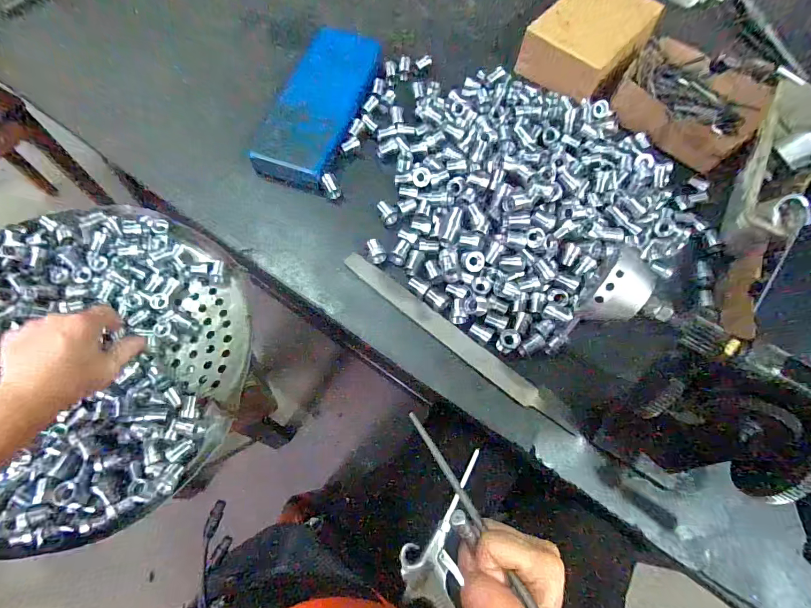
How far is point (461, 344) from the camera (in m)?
0.42
